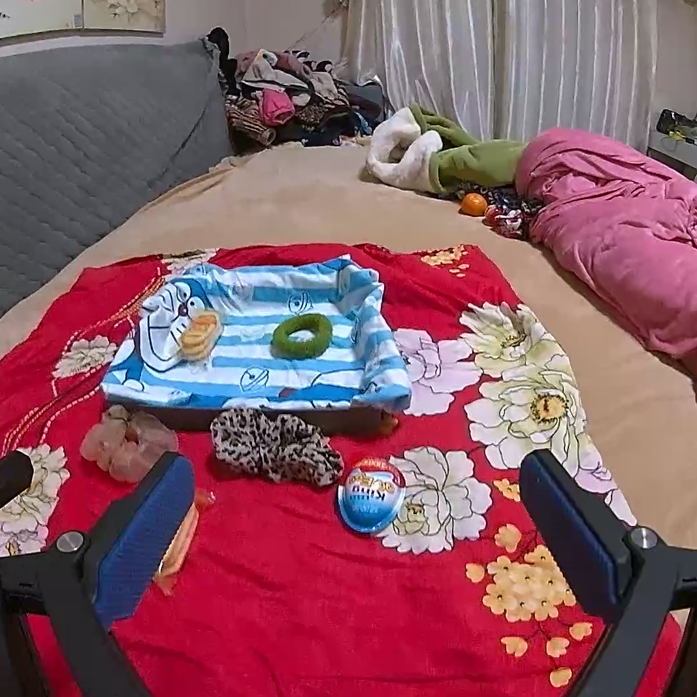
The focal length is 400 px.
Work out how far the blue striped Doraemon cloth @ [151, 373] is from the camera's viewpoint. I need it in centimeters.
44.8 cm.

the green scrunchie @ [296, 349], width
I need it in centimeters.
7.2 cm.

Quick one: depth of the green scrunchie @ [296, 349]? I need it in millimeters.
465 mm.

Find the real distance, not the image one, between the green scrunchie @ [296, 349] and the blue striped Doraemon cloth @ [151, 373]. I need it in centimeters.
18.7 cm.

